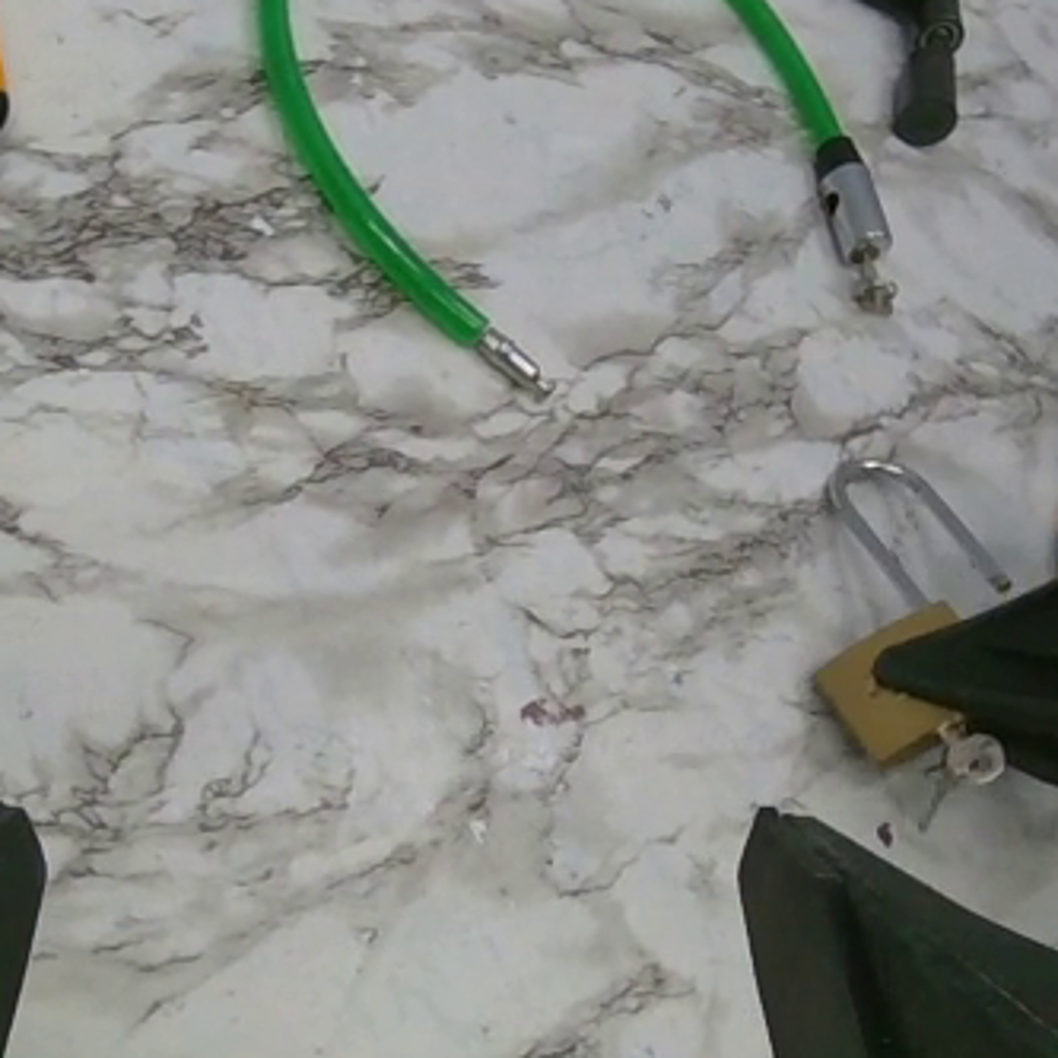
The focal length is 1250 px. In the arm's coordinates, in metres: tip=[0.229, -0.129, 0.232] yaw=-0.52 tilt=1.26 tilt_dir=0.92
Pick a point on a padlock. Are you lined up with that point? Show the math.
Padlock: at (897, 725)
Spot straight below the gripper: (100, 1016)
Error right in the picture ≈ 0.273 m
Error up in the picture ≈ 0.113 m
Picture right, in the arm's axes = (cos(yaw), sin(yaw)) = (cos(-0.52), sin(-0.52)) = (0.868, -0.497)
Picture up, in the arm's axes = (-sin(yaw), cos(yaw)) = (0.497, 0.868)
Move = error right * picture right + error up * picture up = 0.273 * (0.868, -0.497) + 0.113 * (0.497, 0.868) = (0.293, -0.038) m
New position = tip + move = (0.229, -0.129) + (0.293, -0.038) = (0.522, -0.167) m
Distance to move = sqrt(0.293^2 + (-0.038)^2) = 0.295 m
Lined up (within 0.02 m)? 0.295 >= 0.02, so no
